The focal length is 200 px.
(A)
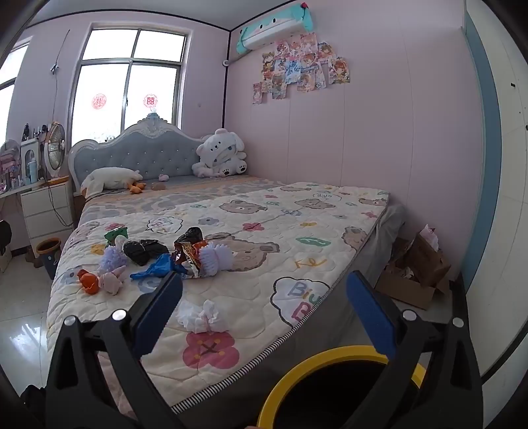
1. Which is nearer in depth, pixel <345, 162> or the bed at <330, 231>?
The bed at <330, 231>, I think.
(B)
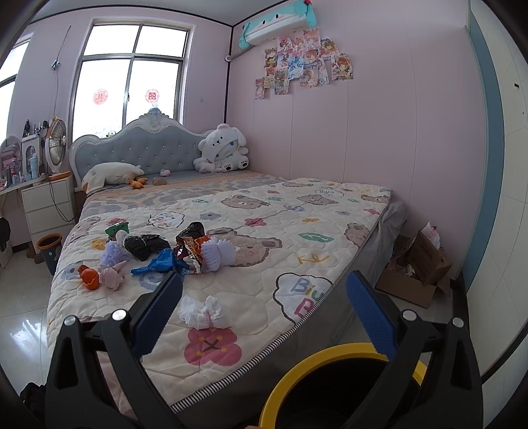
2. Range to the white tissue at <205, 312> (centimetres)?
26.3 cm, roughly.
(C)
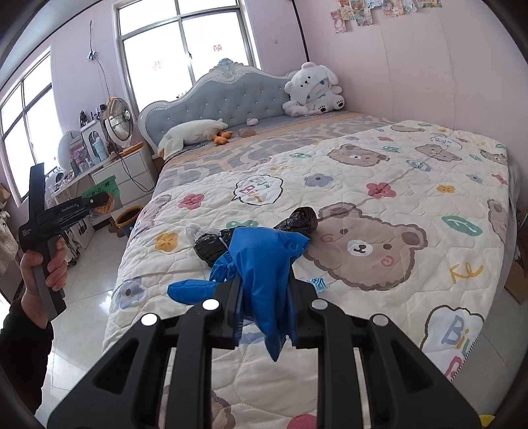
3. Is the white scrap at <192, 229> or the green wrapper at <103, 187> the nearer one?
The green wrapper is nearer.
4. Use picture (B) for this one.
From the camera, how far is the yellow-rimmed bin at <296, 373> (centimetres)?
Roughly 21.9 cm from the viewpoint.
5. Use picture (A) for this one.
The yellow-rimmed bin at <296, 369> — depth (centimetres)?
Close to 22.7 cm.
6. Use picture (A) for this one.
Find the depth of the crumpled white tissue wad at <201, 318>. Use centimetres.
I'd say 26.4 cm.
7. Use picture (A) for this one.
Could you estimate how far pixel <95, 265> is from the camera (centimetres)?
About 35.8 cm.
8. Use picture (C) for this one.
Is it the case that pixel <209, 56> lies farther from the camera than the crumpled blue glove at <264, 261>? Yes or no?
yes
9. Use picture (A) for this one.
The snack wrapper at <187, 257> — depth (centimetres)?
Roughly 37.5 cm.
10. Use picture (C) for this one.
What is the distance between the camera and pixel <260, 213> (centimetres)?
I'd estimate 47.1 cm.
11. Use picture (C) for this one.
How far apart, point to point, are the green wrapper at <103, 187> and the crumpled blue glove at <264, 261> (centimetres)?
approx 32.5 cm
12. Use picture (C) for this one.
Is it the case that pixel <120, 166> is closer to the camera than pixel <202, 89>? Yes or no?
yes
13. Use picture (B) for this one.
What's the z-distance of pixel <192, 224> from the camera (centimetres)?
Somewhere near 50.8 cm.
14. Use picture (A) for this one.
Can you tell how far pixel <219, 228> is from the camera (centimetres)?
69.5 cm.
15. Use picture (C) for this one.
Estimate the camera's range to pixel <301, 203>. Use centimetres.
I'd estimate 46.8 cm.
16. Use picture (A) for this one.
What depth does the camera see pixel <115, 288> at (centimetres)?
Pixel <115, 288> sits about 29.3 cm away.
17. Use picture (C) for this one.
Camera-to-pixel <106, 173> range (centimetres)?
Looks like 143.0 cm.
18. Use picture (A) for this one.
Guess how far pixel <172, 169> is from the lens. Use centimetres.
It's roughly 217.0 cm from the lens.
